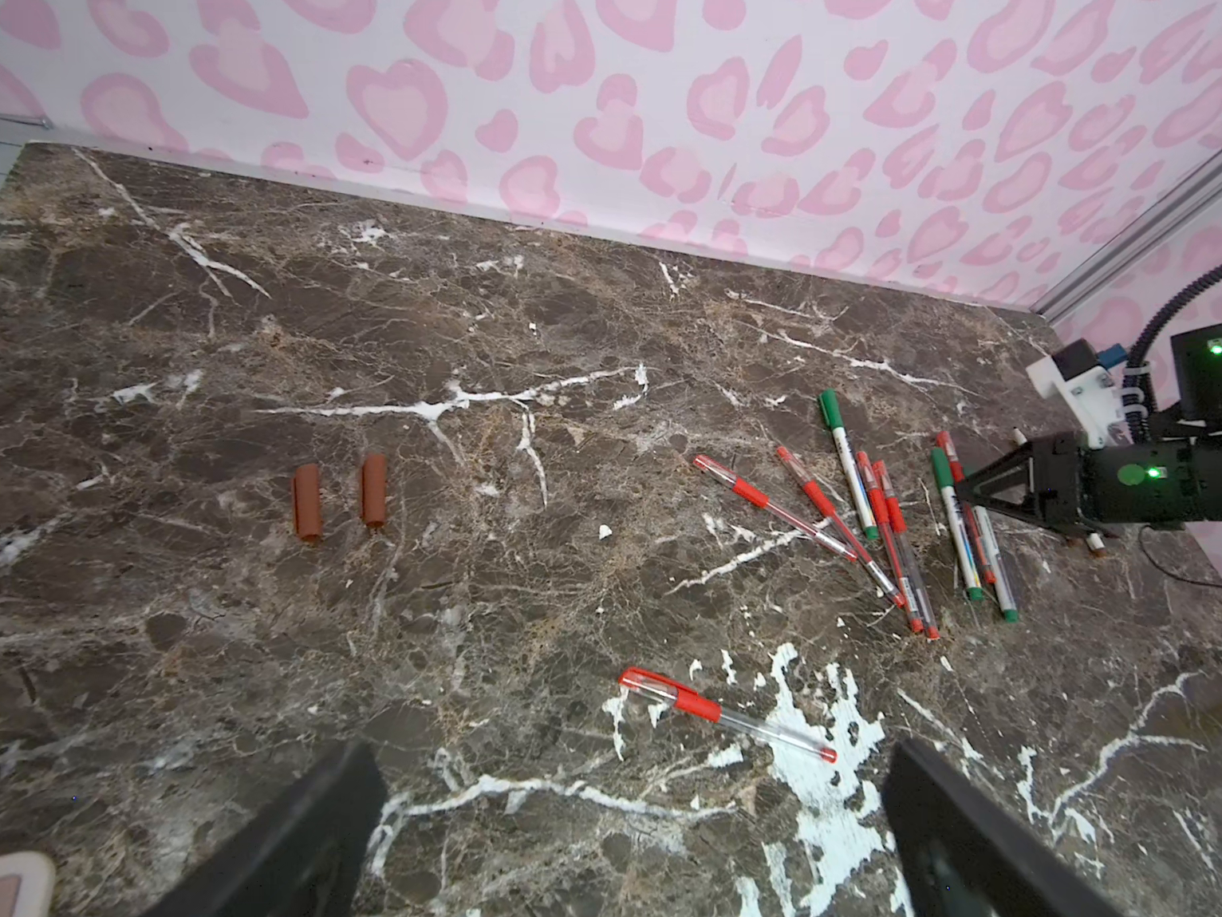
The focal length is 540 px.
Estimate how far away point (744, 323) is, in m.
0.54
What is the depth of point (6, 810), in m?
0.22
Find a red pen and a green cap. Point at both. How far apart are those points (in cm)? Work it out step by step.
Red pen: pixel (639, 680), depth ~ 32.2 cm
Green cap: pixel (936, 454), depth ~ 53.5 cm
Gap in the image plane ~ 32.9 cm
Depth gap = 53.5 - 32.2 = 21.3 cm
Distance = sqrt(gap in the image plane**2 + depth gap**2) = sqrt(32.9**2 + 21.3**2) = 39.2 cm
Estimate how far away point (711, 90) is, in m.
0.47
